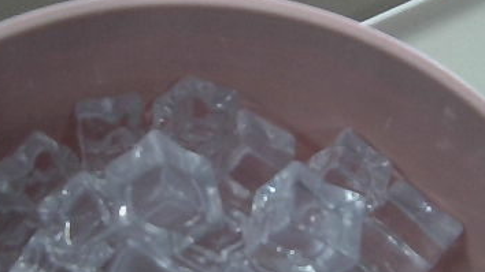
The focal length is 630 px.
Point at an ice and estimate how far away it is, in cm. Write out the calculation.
Pixel: (110, 126)
Edges: (77, 136), (145, 127)
Size in the image = sqrt((145 - 77)^2 + (136 - 127)^2) = 69 px
Real size ≈ 1.8 cm
Distance from the camera = focal length * real size / size in the image = 630 * 1.8 / 69 = 16.4 cm
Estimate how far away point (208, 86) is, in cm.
17.1
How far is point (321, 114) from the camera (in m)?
0.174
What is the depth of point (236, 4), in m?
0.131
